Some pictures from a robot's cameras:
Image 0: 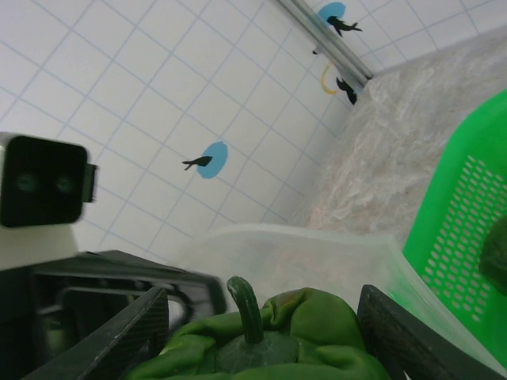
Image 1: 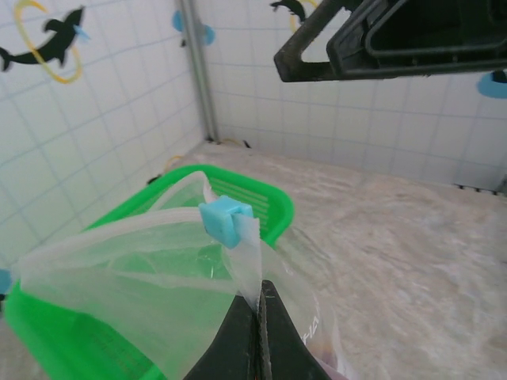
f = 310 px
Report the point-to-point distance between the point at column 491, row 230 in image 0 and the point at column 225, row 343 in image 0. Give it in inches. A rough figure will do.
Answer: Approx. 11 inches
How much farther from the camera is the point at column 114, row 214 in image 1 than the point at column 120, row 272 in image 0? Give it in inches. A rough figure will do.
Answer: 15 inches
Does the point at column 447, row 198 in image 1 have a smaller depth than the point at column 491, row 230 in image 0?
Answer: No
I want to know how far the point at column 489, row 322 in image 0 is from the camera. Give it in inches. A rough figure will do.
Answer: Approx. 10 inches
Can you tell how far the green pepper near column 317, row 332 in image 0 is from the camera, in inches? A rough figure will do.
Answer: Approx. 3 inches
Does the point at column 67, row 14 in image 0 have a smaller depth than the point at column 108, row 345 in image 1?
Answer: No
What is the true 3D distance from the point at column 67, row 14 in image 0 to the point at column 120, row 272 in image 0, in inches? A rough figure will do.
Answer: Approx. 23 inches
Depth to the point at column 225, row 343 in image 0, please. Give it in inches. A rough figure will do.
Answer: Approx. 3 inches
